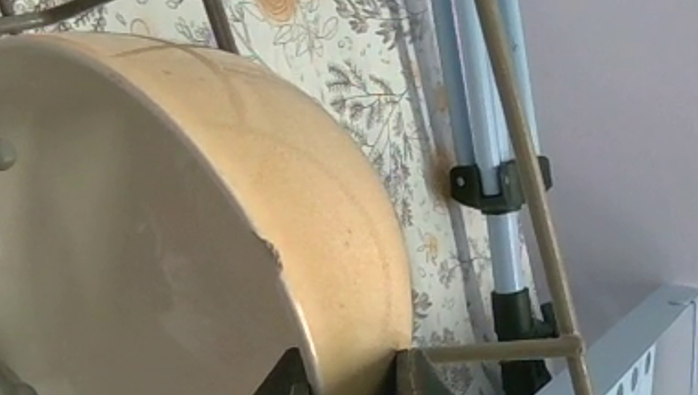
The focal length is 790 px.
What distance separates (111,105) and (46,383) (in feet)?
0.241

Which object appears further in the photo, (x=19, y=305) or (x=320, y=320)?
(x=19, y=305)

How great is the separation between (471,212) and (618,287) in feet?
0.687

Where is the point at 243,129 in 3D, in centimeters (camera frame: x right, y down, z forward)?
(-1.8, -1.1, 13.4)

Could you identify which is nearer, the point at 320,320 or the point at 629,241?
the point at 320,320

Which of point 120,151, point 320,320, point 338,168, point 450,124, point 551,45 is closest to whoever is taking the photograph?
point 320,320

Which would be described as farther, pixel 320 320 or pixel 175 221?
pixel 175 221

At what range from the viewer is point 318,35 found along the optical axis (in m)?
0.416

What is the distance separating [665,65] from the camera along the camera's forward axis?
60.5 centimetres

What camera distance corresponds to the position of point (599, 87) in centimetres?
63.3

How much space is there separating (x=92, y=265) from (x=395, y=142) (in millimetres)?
295

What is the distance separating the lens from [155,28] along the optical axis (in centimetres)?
31.9

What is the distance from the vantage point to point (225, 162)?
12.5 cm

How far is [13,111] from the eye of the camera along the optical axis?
0.522 ft

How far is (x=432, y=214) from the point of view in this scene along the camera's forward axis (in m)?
0.489

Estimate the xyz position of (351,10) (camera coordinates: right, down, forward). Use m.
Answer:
(0.002, -0.104, 0.449)

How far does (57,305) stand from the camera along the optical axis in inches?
7.45

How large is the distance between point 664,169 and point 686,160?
18mm

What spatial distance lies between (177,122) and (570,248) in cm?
59.5

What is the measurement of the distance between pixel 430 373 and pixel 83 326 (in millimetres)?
102

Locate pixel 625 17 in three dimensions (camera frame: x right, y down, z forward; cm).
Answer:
(21.3, -13.8, 61.1)

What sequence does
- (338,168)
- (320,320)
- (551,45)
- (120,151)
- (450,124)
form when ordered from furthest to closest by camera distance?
(551,45) > (450,124) > (120,151) > (338,168) > (320,320)

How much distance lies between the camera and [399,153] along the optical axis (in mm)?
468
